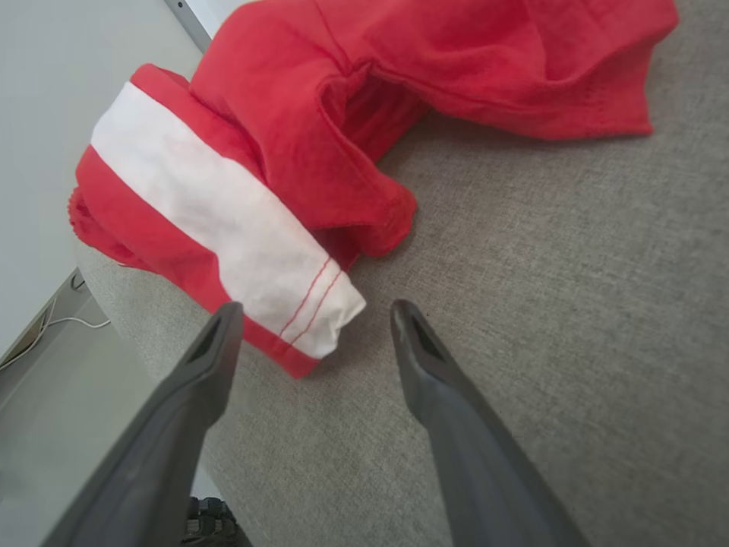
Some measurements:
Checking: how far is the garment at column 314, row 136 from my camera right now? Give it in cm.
12.9 centimeters

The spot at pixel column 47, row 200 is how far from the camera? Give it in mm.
759 millimeters

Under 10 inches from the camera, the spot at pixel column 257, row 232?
Yes

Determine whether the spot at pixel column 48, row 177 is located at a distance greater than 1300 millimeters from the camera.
No

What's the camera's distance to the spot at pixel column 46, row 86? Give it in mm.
695 millimeters

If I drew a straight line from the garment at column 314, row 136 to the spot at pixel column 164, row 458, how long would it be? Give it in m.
0.107 meters

